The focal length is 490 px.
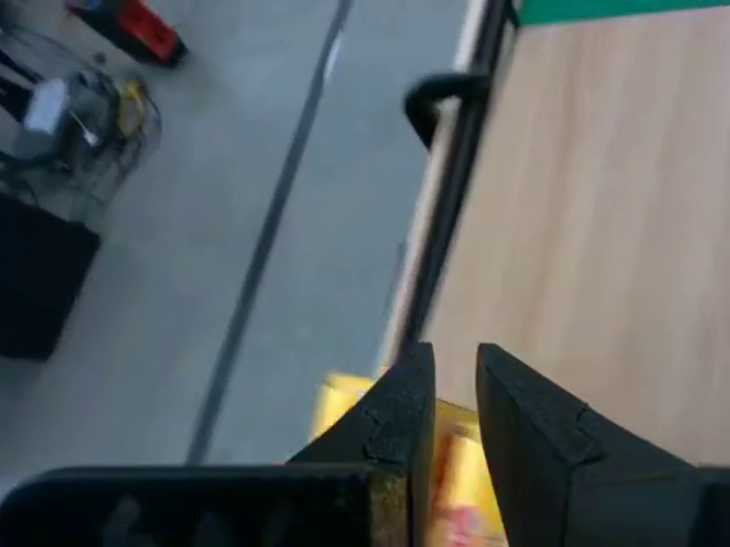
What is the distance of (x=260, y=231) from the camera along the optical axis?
5.777 feet

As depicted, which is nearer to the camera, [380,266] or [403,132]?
[380,266]

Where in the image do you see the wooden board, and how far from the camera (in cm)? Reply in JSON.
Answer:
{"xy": [651, 228], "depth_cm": 26.5}

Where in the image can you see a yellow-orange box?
[455,455]

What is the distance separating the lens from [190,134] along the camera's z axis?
87.26 inches

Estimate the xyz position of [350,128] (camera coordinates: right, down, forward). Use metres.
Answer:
(-0.046, -0.499, 1.708)

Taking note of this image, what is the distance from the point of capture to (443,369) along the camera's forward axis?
0.990 ft

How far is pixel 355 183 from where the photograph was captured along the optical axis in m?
1.608

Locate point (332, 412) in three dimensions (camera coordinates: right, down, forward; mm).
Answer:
(-12, 52, 187)

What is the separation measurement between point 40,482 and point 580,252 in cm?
28.9

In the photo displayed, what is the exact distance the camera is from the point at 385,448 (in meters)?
0.062

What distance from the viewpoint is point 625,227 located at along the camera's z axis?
27.3 centimetres

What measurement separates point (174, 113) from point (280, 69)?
625 millimetres

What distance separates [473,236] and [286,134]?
167.1 cm

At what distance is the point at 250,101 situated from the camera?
2.080 m

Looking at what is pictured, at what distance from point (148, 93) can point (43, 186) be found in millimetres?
795

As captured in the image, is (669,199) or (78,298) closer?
(669,199)

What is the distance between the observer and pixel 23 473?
2007 mm
